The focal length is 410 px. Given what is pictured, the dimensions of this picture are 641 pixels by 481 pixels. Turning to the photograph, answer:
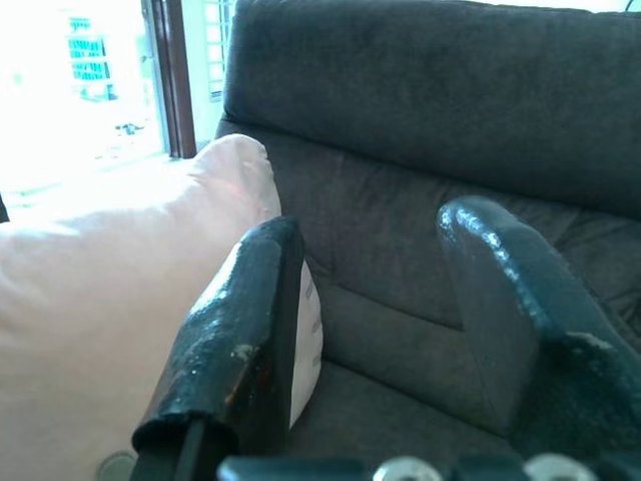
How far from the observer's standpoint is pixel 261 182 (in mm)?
514

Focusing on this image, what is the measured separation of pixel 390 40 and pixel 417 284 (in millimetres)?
328

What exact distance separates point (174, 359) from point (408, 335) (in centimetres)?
54.7

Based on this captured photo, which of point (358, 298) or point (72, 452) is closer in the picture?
point (72, 452)

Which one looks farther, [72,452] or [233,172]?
[233,172]

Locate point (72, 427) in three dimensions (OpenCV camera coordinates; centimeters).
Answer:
(-17.9, 13.8, 29.1)

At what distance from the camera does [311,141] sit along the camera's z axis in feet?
2.120

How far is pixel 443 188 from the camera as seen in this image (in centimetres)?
55.6

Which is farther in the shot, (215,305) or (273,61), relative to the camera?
(273,61)

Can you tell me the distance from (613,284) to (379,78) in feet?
1.279

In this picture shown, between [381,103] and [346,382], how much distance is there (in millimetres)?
412

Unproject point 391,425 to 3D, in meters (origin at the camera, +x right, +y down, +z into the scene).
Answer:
(0.097, 0.264, 0.565)

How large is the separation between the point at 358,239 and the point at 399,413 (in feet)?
0.839

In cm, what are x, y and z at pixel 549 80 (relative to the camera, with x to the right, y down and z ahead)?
(26.3, -17.9, 46.6)

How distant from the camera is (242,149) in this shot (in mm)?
499

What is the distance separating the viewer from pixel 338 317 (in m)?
0.614

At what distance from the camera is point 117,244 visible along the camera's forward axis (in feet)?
1.146

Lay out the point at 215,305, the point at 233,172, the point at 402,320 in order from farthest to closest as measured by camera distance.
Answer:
the point at 402,320 > the point at 233,172 > the point at 215,305

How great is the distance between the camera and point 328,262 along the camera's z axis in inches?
24.24

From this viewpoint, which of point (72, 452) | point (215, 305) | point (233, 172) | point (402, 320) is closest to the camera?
point (215, 305)

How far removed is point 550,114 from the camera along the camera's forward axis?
1.539 feet

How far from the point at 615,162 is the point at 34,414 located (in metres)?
0.593

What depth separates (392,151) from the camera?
568 mm
